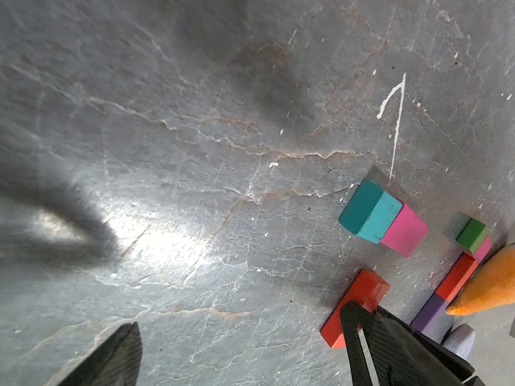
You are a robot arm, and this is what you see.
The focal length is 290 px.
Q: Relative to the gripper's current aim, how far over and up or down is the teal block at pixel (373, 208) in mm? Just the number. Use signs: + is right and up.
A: (65, 3)
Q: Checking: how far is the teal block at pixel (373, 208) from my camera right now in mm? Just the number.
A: 161
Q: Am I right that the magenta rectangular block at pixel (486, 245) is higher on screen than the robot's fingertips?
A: yes
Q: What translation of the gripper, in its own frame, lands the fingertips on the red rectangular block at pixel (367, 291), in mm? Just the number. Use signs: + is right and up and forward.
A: (81, -74, 90)
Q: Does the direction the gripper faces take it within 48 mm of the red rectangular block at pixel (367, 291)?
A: no
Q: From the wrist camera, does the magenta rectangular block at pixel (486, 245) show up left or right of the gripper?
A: right
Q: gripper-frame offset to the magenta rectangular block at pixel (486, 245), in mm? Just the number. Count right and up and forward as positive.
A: (275, -131, 210)
